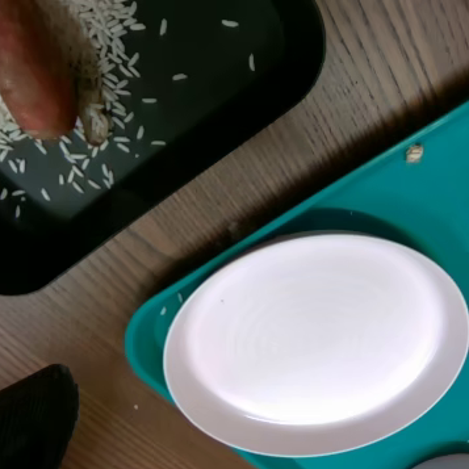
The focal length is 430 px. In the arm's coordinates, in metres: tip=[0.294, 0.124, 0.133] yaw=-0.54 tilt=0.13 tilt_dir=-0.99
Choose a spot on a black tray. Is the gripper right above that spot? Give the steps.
Black tray: at (4, 251)
Where the gripper would land: (247, 168)
Gap right in the picture ≈ -0.120 m
Gap up in the picture ≈ -0.033 m
Picture right, in the arm's axes = (cos(yaw), sin(yaw)) = (cos(-0.54), sin(-0.54)) = (0.858, -0.514)
Picture up, in the arm's axes = (-sin(yaw), cos(yaw)) = (0.514, 0.858)
Move = gap right * picture right + gap up * picture up = -0.120 * (0.858, -0.514) + (-0.033) * (0.514, 0.858) = (-0.120, 0.033) m
Target = tip + move = (0.294, 0.124) + (-0.120, 0.033) = (0.174, 0.157) m
Length of the move = sqrt((-0.120)^2 + 0.033^2) = 0.124 m
Lined up (within 0.02 m)? 0.124 >= 0.02, so no
